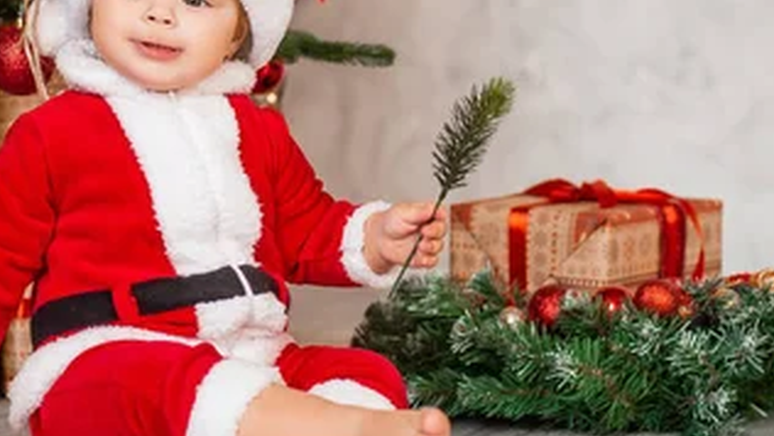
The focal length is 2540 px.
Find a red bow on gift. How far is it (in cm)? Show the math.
Location: (606, 202)
Edges: (508, 219), (701, 226)
Span in pixels = √((701 - 508)² + (226 - 219)²) = 193 px
Physical span ≈ 19.6 cm
Depth = focal length × physical span / span in pixels = 2540 × 19.6 / 193 = 257.9 cm
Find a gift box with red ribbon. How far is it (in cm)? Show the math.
Location: (586, 236)
Edges: (451, 238), (721, 233)
Span in pixels = √((721 - 451)² + (238 - 233)²) = 270 px
Physical span ≈ 26.9 cm
Depth = focal length × physical span / span in pixels = 2540 × 26.9 / 270 = 253.1 cm
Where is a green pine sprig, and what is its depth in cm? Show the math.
Location: (461, 148)
Edges: (388, 300), (500, 77)
Span in pixels = √((500 - 388)² + (300 - 77)²) = 250 px
Physical span ≈ 19.6 cm
Depth = focal length × physical span / span in pixels = 2540 × 19.6 / 250 = 199.1 cm
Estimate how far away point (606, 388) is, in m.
2.27
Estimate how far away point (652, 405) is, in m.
2.30
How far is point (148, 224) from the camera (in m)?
2.14
